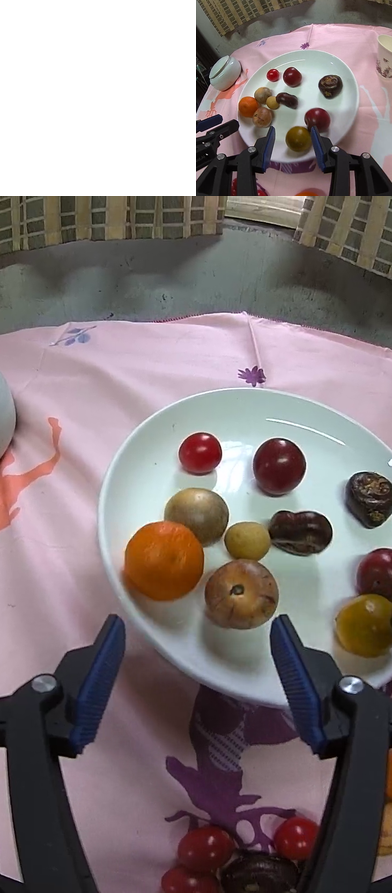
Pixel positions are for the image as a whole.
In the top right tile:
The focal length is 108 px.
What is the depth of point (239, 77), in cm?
34.6
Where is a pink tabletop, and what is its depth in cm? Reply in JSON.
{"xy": [382, 113], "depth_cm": 14.5}
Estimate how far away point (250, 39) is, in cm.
88.4
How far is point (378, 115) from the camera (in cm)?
14.8
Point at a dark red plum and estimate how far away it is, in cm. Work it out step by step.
Pixel: (317, 119)
Opposite edges: (304, 118), (330, 120)
Span in the image = √((330 − 304)² + (120 − 118)²) = 26 px
Actual span ≈ 3.9 cm
Depth = focal length × actual span / span in the image = 108 × 3.9 / 26 = 16.2 cm
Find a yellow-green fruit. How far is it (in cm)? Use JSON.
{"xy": [298, 141], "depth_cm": 14.0}
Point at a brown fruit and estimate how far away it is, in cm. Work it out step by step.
Pixel: (262, 117)
Opposite edges: (259, 127), (265, 107)
Span in the image = √((265 − 259)² + (127 − 107)²) = 21 px
Actual span ≈ 3.9 cm
Depth = focal length × actual span / span in the image = 108 × 3.9 / 21 = 20.1 cm
